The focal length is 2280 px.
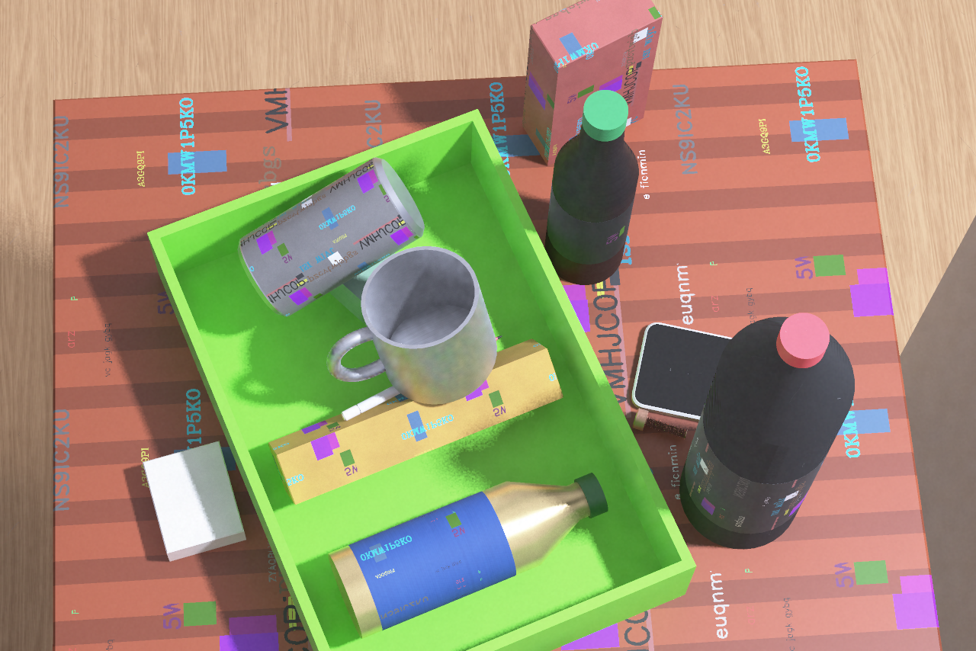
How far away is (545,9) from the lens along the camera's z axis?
2.840 meters

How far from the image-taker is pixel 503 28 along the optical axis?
2829mm

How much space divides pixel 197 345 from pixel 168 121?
23.1 centimetres

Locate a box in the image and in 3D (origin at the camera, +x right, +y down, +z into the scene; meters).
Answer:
(411,425), at (-0.055, 0.071, 1.625)

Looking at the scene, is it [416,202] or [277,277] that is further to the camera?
[416,202]

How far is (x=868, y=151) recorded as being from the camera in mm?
1768

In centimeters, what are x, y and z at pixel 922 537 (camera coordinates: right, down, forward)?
(31.5, 15.4, 165.4)

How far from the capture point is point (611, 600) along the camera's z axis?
155.4cm

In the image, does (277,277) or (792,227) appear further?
(792,227)

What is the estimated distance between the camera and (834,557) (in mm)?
1647

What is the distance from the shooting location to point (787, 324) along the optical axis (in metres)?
1.377

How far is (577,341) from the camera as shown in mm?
1624

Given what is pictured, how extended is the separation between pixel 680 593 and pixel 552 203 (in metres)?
0.293

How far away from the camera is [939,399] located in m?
2.306

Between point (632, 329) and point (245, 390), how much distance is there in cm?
29.1

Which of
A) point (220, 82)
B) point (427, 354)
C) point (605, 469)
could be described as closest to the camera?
point (427, 354)

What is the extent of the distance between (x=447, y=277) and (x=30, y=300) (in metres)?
1.178

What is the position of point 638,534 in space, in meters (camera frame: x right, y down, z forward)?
(0.109, 0.151, 1.647)
